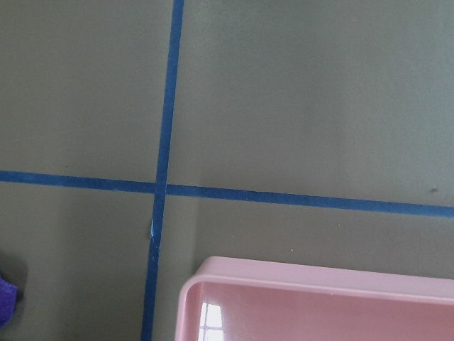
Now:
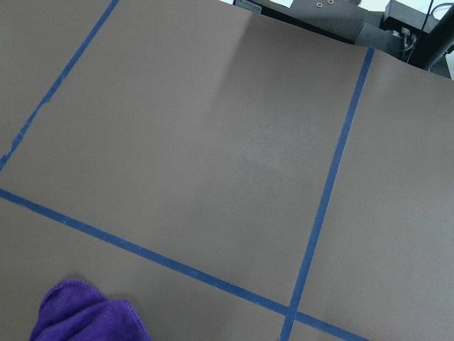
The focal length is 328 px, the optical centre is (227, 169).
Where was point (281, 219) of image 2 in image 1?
[124, 79]
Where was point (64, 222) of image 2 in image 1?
out of view
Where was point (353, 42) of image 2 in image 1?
out of view
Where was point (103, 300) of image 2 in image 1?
out of view
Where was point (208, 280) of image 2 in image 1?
[49, 180]
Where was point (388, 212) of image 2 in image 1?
[261, 31]
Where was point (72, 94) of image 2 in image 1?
out of view
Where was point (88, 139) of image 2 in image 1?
out of view
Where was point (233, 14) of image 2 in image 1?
out of view
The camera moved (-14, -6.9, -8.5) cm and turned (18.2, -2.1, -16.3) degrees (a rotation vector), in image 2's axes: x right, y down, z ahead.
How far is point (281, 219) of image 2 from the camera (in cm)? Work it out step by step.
Match in image 1: (124, 79)
Lens distortion: small
Without the rotation = (124, 79) rotated by (-18.2, 2.1, 16.3) degrees = (155, 162)
Parallax in x = 155 - 281 = -126 px
Pixels from centre = 155 - 227 = -72 px
Depth = (focal length * move right - pixels from centre * move ahead) / parallax = (328 * (-14) - (-72) * (-8.5)) / (-126) = (-4592 - 612) / (-126) = -5204 / (-126) = 41.3 cm
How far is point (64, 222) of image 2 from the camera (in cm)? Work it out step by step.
Match in image 1: out of view, so can't triangulate
Depth ~ 39.6 cm
